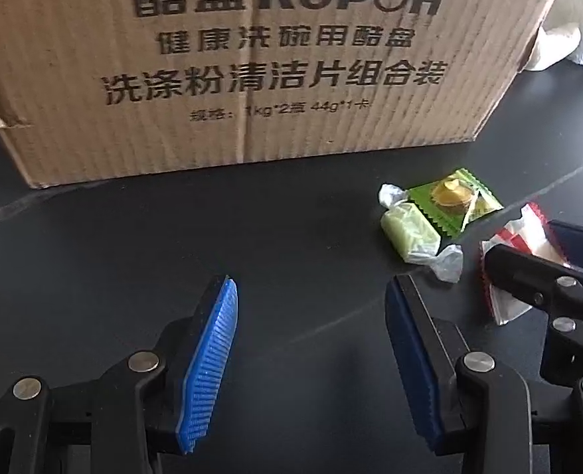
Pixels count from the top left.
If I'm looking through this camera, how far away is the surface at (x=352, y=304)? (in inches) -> Roughly 6.2 inches from the viewpoint.
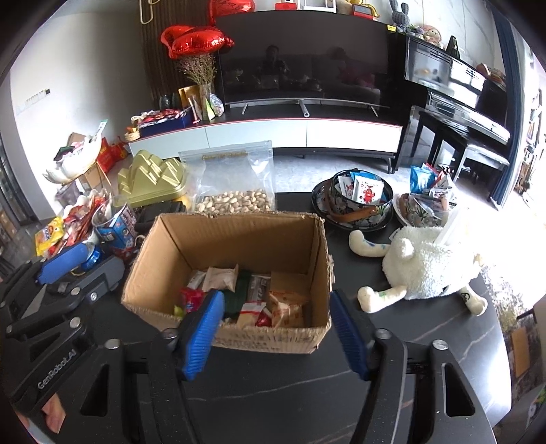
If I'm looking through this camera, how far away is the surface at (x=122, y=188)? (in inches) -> Roughly 16.0 inches from the viewpoint.
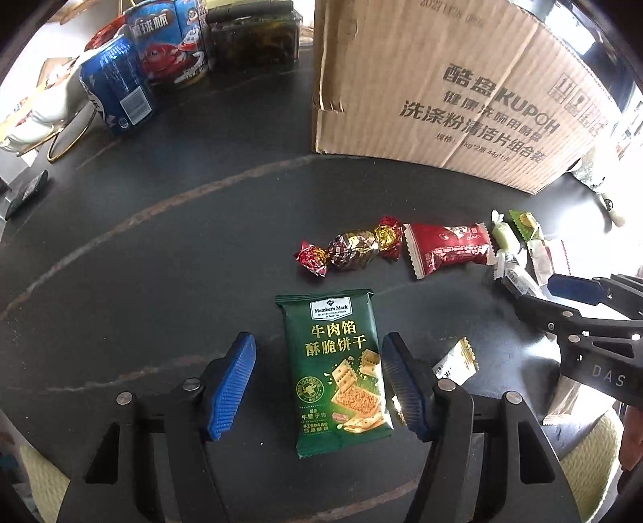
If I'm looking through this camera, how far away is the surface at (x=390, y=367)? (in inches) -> Roughly 3.8 inches from the viewpoint.
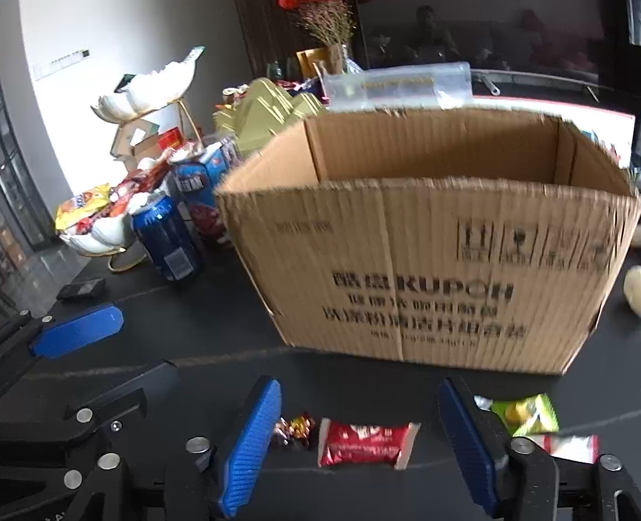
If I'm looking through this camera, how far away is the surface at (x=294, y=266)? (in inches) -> Roughly 7.8 inches from the viewpoint.
